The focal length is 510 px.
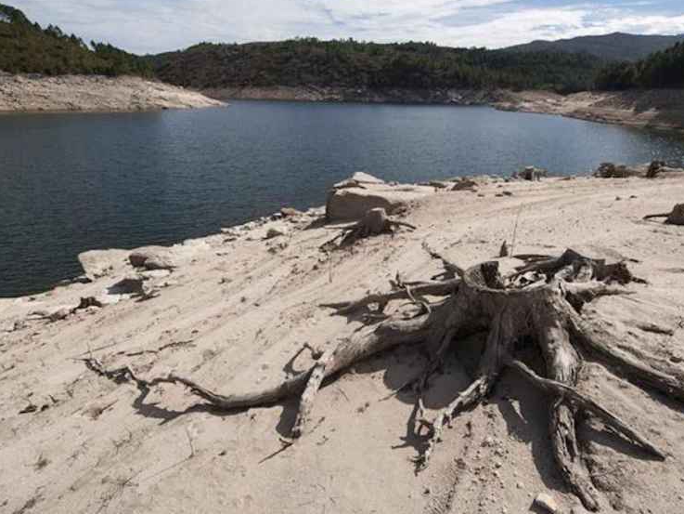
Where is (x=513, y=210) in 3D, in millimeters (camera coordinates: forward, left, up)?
(15381, -5245, 1413)

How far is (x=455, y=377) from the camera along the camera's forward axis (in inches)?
246

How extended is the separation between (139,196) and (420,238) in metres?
20.1

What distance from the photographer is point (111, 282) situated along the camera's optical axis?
51.5 ft

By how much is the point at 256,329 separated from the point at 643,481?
6376 millimetres

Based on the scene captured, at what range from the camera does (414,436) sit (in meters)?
5.51

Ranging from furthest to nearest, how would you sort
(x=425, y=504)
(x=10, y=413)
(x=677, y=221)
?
(x=677, y=221)
(x=10, y=413)
(x=425, y=504)

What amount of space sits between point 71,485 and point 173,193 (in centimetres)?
2482

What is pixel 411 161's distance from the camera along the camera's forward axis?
138ft

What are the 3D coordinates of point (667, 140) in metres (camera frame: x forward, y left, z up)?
(52.85, -34.66, 12.33)

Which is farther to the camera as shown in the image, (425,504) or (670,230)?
(670,230)

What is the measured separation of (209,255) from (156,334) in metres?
7.35

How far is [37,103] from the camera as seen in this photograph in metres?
77.5

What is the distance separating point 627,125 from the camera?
70.7m

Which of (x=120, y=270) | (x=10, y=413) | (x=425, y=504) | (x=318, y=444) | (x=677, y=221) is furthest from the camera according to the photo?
(x=120, y=270)

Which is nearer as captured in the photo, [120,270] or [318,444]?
[318,444]

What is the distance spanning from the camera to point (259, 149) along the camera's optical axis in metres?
46.2

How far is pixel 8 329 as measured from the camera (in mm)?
12609

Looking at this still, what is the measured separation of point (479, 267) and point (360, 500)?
3.38 m

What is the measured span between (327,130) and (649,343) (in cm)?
6145

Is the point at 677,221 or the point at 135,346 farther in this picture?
the point at 677,221

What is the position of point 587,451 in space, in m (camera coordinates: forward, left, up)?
(4.78, -2.35, -1.86)

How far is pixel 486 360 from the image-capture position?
6.00 metres
